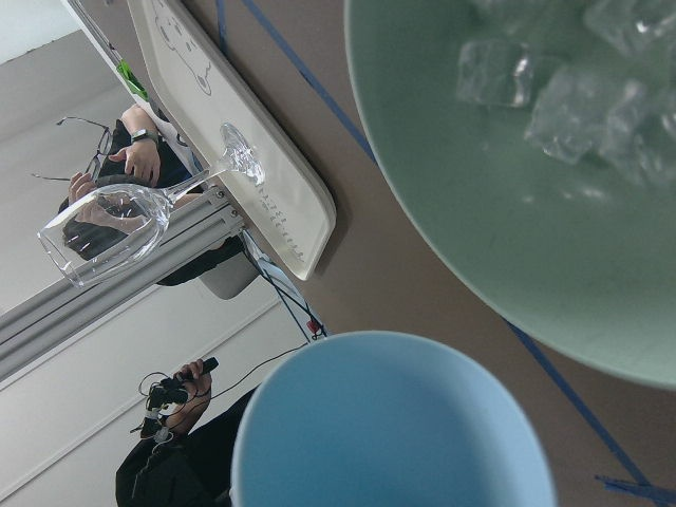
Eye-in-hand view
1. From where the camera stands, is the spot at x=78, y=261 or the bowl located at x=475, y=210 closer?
the bowl located at x=475, y=210
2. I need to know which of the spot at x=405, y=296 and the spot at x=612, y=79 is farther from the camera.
the spot at x=405, y=296
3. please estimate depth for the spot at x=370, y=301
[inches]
17.7 inches
